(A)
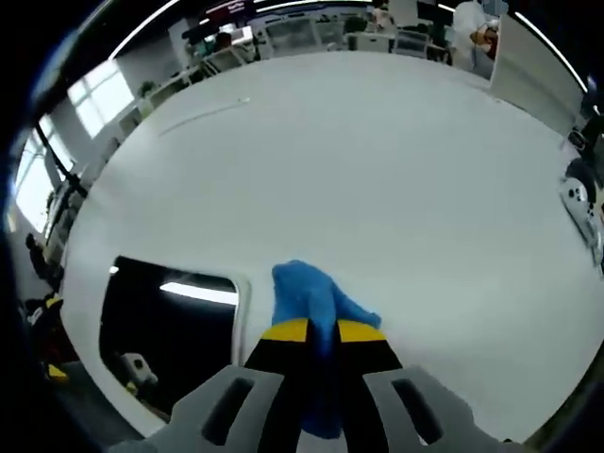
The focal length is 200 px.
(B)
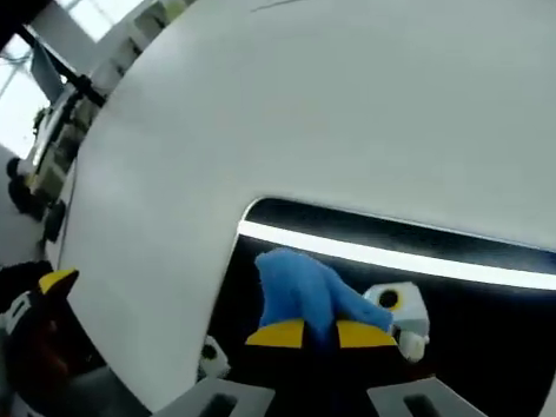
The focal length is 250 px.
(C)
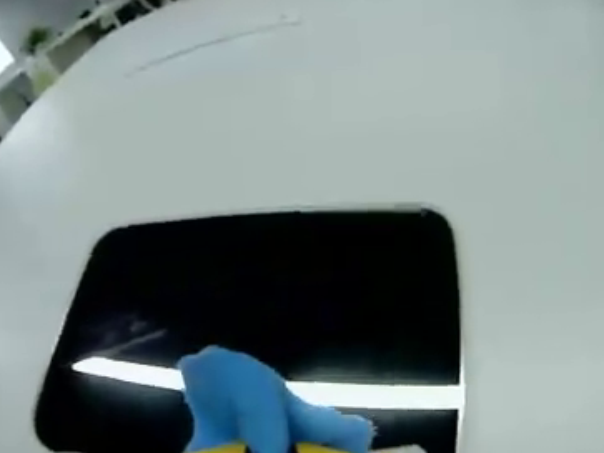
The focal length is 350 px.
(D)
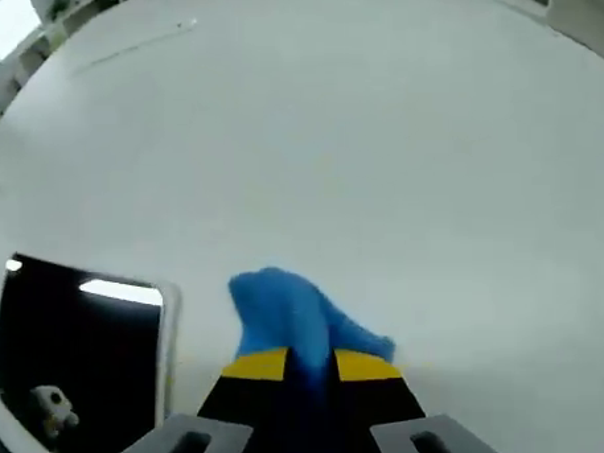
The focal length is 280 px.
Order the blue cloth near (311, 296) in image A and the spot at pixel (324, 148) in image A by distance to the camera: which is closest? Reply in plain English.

That's the blue cloth near (311, 296) in image A.

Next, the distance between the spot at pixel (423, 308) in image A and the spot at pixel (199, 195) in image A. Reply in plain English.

Best guess: 25.3 cm.

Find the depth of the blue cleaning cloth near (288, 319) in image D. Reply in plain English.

Roughly 11.0 cm from the viewpoint.

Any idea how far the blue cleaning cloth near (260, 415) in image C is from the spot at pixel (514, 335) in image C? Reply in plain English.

Roughly 11.5 cm.

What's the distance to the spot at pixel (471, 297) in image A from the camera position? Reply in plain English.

11.5 cm, roughly.

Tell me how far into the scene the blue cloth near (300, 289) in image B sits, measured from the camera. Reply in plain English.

10.8 cm from the camera.

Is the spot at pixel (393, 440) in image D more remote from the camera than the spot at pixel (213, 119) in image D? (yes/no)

No

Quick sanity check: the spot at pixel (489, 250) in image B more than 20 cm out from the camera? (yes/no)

No

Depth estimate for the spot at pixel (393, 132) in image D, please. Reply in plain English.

Approximately 18.6 cm.

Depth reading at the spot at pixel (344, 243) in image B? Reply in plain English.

Looks like 14.2 cm.

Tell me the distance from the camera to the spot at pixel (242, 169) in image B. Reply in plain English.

I'd estimate 20.3 cm.

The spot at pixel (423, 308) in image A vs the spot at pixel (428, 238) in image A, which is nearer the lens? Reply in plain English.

The spot at pixel (423, 308) in image A.

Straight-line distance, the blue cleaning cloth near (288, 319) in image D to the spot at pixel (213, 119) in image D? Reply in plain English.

They're about 17.2 cm apart.

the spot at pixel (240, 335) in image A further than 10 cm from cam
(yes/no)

Yes

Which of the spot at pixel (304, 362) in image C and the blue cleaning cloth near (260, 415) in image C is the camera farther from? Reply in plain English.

The spot at pixel (304, 362) in image C is deeper.

